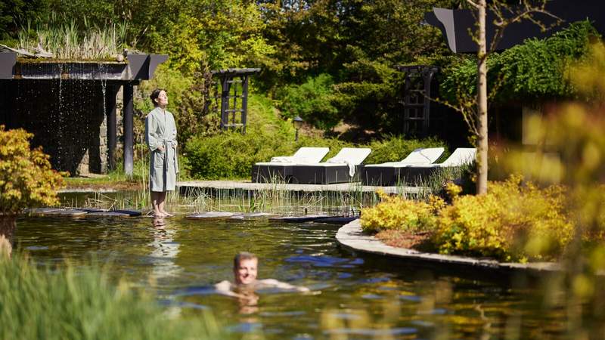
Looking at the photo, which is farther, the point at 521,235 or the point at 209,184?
the point at 209,184

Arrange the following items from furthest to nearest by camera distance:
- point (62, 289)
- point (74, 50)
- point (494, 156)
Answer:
point (74, 50) → point (494, 156) → point (62, 289)

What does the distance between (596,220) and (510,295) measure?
5.11 ft

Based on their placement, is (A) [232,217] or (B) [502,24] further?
(A) [232,217]

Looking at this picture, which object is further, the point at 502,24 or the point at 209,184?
the point at 209,184

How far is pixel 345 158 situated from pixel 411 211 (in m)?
12.8

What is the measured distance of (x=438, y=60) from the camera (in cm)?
3297

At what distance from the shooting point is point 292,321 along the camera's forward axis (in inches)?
266

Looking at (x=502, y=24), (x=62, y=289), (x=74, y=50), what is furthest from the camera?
(x=74, y=50)

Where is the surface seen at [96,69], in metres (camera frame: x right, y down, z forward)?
(-5.25, -2.57, 23.83)

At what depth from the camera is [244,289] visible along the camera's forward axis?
8016mm

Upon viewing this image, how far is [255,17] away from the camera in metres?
38.1

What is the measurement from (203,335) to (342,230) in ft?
21.9

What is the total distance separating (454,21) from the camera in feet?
58.3

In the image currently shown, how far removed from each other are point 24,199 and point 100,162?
60.4 feet

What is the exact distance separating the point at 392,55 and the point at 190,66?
7778 mm

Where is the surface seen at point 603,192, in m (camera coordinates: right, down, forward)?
(2.37, 0.18, 7.36)

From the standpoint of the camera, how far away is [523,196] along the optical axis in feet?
32.2

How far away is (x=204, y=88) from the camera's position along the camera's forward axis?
1176 inches

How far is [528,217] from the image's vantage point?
30.0ft

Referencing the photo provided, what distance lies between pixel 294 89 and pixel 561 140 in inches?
1249

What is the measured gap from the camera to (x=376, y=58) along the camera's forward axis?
37.1 metres

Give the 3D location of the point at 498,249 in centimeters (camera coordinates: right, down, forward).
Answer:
(189, 77, 898)
